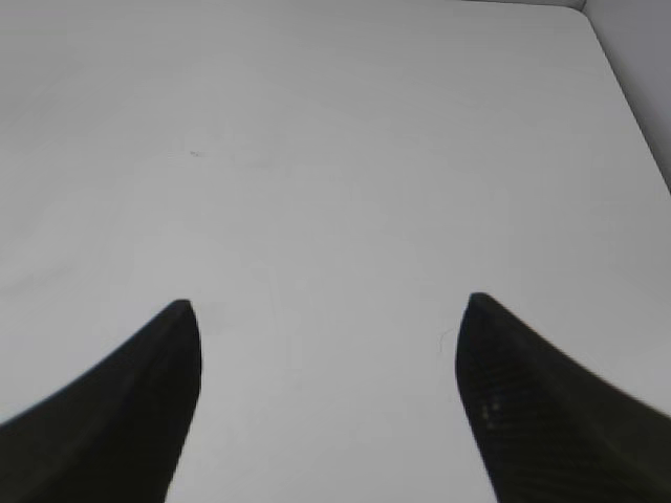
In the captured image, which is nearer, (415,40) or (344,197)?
(344,197)

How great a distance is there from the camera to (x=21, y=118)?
466 mm

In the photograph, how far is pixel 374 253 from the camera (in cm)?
39.0

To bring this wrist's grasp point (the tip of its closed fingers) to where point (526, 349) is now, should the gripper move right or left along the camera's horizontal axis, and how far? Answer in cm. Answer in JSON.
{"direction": "right", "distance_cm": 3.5}

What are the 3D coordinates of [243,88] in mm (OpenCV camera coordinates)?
(-91, -140, 502)

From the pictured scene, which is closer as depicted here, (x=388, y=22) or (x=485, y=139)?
(x=485, y=139)

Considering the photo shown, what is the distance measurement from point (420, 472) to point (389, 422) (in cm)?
3.2

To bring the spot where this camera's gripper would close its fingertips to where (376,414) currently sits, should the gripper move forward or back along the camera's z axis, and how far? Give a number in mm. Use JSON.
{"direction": "forward", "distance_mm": 197}

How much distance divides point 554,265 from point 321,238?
176mm

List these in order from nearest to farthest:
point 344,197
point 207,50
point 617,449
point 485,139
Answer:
point 617,449, point 344,197, point 485,139, point 207,50

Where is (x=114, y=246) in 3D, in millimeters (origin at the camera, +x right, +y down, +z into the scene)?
(-166, 11, 386)

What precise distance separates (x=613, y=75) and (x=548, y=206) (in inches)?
8.14

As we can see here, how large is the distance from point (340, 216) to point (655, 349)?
0.785 feet

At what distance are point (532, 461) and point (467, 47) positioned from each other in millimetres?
535

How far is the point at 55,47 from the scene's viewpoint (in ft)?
1.742

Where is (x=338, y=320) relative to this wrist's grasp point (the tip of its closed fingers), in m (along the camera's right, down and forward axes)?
(0.001, 0.035, 0.234)

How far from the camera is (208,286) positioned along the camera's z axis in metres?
0.368

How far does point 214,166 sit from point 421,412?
25.9 centimetres

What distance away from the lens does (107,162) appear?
436 millimetres

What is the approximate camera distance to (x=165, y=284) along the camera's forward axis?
368 millimetres

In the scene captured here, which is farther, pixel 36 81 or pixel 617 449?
pixel 36 81

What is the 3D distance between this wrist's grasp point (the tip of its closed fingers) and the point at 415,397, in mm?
224

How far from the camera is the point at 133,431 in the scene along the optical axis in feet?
0.269

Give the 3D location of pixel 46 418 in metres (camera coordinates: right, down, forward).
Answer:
(-0.041, 0.026, 0.073)

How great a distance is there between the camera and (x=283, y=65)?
526mm

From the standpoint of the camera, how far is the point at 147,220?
40.1cm

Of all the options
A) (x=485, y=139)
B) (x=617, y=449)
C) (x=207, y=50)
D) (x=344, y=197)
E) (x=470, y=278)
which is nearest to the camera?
(x=617, y=449)
